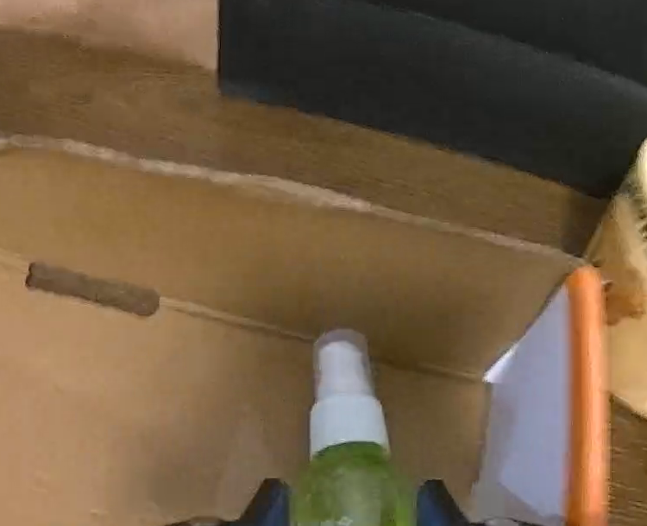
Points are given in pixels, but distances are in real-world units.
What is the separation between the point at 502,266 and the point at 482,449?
64 mm

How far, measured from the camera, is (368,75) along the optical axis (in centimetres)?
29.6

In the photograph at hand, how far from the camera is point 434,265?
18.4 centimetres

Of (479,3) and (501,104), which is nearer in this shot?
(479,3)

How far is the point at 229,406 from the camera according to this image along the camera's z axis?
0.207 metres

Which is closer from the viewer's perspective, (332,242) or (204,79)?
(332,242)

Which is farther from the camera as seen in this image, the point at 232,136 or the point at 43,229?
the point at 232,136

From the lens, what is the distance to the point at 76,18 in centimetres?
34.4

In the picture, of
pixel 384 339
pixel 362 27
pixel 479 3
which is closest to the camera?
pixel 384 339

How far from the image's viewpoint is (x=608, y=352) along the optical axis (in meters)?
0.215

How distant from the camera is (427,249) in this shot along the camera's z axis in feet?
0.590

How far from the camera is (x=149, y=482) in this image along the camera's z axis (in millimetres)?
188

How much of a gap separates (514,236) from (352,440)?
14.2 centimetres

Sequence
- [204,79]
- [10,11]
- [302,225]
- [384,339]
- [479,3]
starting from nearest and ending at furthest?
[302,225] < [384,339] < [479,3] < [204,79] < [10,11]

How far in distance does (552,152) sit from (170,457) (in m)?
0.216

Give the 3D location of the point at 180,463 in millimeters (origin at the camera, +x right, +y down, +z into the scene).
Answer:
(-46, 62, 193)

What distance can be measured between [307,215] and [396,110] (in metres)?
0.141

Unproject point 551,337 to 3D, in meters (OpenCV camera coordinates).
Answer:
(0.064, 0.020, 0.173)

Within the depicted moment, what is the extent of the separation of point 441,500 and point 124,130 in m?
0.253

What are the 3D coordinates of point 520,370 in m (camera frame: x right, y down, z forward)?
(0.060, 0.032, 0.189)

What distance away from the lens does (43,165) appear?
19.4cm

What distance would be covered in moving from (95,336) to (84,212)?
4.6 cm

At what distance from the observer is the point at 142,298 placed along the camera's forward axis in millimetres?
230
